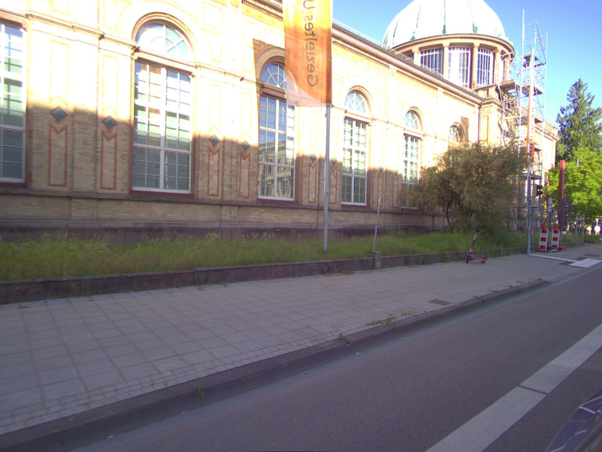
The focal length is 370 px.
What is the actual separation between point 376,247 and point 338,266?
1.90m

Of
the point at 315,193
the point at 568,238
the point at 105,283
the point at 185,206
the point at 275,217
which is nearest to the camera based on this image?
the point at 105,283

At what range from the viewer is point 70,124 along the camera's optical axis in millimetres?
10687

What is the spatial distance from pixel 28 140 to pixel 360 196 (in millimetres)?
16133

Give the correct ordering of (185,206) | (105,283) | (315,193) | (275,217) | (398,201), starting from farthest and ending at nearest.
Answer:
(398,201), (315,193), (275,217), (185,206), (105,283)

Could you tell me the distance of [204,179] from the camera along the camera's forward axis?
13.4m

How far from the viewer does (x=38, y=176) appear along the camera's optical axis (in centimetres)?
1023

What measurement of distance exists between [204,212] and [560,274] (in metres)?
11.9

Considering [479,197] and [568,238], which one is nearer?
[479,197]

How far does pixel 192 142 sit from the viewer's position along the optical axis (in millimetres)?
13320

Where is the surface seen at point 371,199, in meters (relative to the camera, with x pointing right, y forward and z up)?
(3.69, 19.69, 1.33)

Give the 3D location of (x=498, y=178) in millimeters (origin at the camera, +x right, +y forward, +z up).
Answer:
(9240, 17728, 2144)

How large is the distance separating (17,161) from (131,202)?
10.3ft

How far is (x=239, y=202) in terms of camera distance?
14.2 metres

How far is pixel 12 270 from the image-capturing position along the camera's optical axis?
5559 millimetres

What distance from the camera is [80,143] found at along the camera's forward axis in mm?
10758

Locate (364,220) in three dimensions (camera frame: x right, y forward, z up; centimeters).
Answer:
(324, 1913, 27)

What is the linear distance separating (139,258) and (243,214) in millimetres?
7617

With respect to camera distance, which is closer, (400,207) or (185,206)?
(185,206)

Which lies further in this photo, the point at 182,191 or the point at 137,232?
the point at 182,191

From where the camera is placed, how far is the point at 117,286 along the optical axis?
621 cm

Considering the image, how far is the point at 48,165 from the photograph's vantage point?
10.4 m

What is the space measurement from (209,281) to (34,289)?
2812mm
